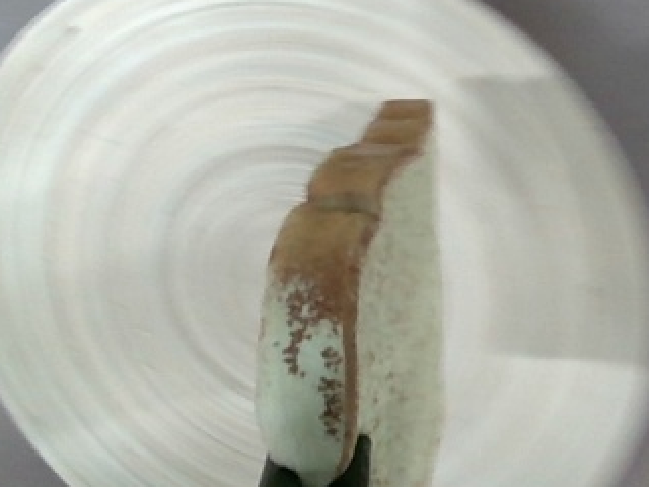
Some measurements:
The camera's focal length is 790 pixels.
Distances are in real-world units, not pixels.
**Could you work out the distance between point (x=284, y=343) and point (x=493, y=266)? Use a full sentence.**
The real-world distance between point (x=284, y=343) and point (x=493, y=266) is approximately 177 millimetres.

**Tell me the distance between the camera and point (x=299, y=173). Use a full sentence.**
The depth of point (x=299, y=173) is 327 millimetres.

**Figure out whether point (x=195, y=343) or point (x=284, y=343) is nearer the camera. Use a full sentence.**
Looking at point (x=284, y=343) and point (x=195, y=343), the camera sits closer to point (x=284, y=343).

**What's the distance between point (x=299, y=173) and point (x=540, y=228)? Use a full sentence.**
Going straight from point (x=299, y=173) to point (x=540, y=228) covers 101 millimetres.

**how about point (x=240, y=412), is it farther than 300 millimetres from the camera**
yep

